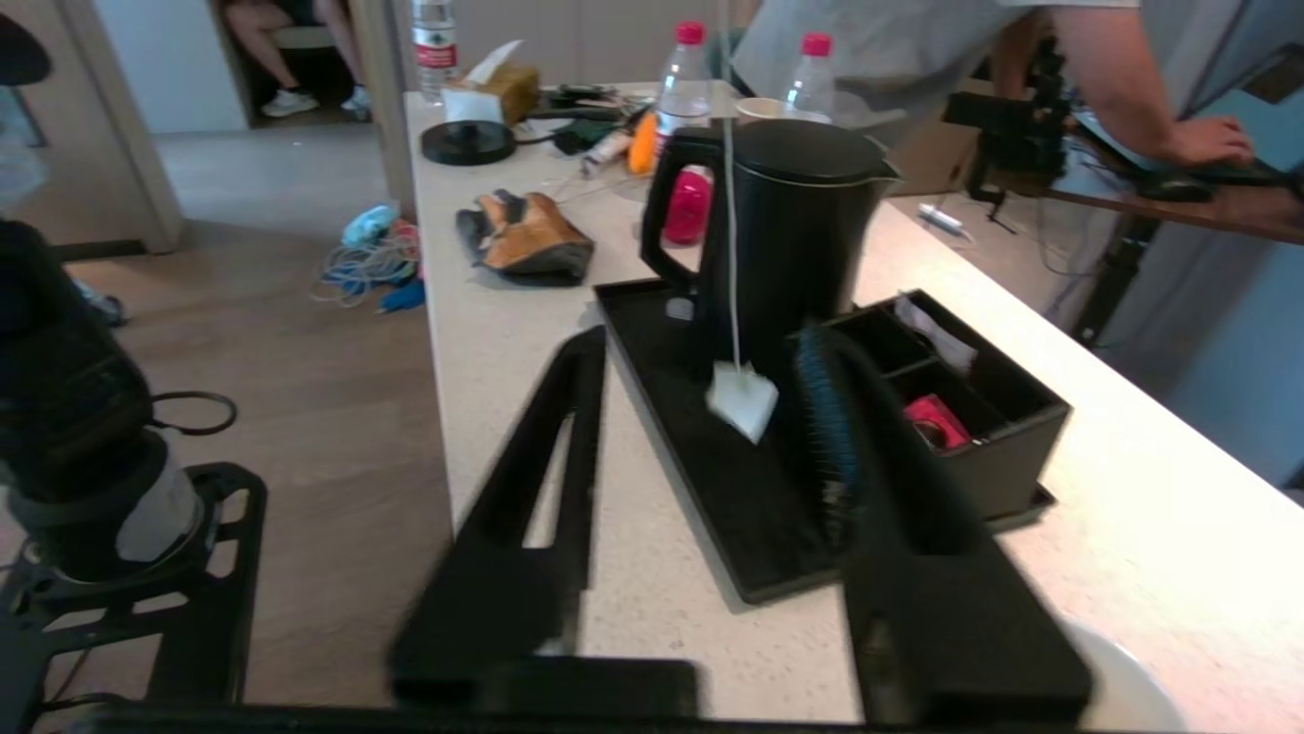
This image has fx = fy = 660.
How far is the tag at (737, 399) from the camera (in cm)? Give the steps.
Actual size: about 4.5 cm
Endpoints: (724, 419), (757, 374)
Apparent size = sqrt((757 - 724)^2 + (419 - 374)^2) = 56 px
Depth = focal length * actual size / apparent size = 660 * 4.5 / 56 = 53.0 cm
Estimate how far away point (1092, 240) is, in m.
1.577
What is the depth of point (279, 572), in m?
1.320
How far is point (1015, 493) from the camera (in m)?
0.434
